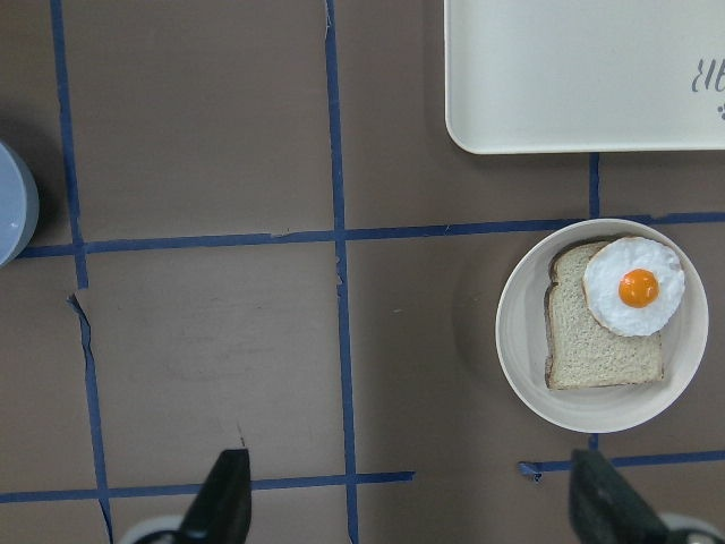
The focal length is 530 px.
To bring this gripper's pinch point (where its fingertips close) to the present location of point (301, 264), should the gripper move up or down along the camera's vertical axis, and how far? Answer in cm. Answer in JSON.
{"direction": "up", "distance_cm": 6.6}

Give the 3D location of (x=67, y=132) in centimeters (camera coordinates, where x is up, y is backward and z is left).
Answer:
(12.8, -47.3, 26.9)

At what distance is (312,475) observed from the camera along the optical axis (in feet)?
1.69

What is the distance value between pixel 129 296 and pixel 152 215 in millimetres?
78

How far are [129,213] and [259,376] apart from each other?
0.19m

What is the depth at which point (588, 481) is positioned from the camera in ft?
0.44

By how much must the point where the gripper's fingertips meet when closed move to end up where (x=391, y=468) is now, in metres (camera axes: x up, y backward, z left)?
(-0.133, -0.355, -0.013)

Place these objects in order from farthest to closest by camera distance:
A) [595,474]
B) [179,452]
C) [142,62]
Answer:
[179,452] > [142,62] > [595,474]

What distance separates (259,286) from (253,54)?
0.687 feet

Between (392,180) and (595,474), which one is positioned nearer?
(595,474)

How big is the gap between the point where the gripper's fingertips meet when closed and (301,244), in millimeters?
349

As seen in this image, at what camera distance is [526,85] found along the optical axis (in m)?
0.48

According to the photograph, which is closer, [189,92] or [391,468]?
[189,92]

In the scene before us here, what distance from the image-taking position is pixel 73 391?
1.631ft

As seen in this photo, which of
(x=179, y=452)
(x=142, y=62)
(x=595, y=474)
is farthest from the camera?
(x=179, y=452)

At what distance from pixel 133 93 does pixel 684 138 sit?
509mm

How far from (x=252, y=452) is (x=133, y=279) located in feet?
0.66

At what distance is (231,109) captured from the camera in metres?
0.48

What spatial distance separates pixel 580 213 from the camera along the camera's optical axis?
496mm

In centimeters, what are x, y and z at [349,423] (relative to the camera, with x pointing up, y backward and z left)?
(-14.5, -51.0, 1.6)

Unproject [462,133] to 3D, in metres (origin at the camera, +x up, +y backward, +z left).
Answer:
(0.129, -0.481, -0.089)

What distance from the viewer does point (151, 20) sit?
1.528ft

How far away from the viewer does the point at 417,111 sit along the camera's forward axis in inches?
18.95

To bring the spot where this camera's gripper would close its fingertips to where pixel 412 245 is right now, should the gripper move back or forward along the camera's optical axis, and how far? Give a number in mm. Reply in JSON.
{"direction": "forward", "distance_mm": 334}

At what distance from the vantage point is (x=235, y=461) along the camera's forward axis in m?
0.14

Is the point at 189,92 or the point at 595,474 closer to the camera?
the point at 595,474

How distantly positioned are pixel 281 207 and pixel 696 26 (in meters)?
0.42
